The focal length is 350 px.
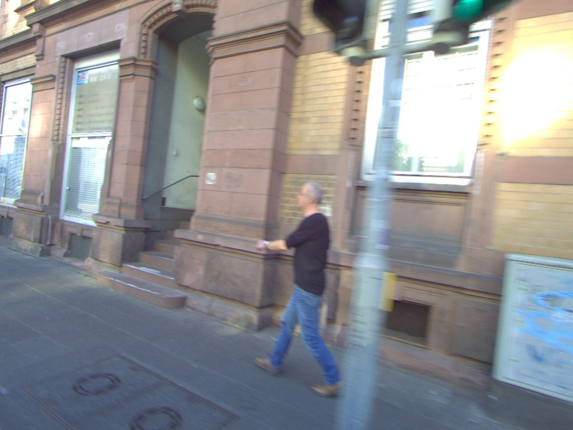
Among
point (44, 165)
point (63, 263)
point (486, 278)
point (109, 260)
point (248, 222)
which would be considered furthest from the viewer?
point (44, 165)

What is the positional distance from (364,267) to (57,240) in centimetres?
644

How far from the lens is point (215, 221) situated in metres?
4.64

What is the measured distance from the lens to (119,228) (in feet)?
18.9

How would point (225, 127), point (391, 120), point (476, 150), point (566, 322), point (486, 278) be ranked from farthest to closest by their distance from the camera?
1. point (225, 127)
2. point (476, 150)
3. point (486, 278)
4. point (566, 322)
5. point (391, 120)

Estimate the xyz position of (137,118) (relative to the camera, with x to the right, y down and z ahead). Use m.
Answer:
(-2.44, -1.51, 5.90)

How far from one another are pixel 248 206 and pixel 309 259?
5.49ft

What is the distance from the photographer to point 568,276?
8.38 feet

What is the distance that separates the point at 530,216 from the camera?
3.05 metres

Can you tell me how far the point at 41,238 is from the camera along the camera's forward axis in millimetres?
7164

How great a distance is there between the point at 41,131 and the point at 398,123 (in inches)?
320

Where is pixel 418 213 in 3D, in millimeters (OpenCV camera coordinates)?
(1381, -19, 3652)

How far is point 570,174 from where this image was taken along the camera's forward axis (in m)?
2.92

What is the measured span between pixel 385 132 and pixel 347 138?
2.36 meters

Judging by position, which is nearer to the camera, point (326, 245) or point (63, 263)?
point (326, 245)

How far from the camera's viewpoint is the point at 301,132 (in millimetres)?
4422

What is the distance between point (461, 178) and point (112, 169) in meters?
5.37

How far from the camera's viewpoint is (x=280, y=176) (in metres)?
4.46

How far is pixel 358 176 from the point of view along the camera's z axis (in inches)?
159

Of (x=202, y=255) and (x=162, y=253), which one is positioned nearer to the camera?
(x=202, y=255)

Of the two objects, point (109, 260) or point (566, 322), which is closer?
point (566, 322)

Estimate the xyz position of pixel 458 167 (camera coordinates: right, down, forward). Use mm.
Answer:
(1807, -476, 3680)

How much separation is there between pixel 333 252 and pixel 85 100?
6.54 metres
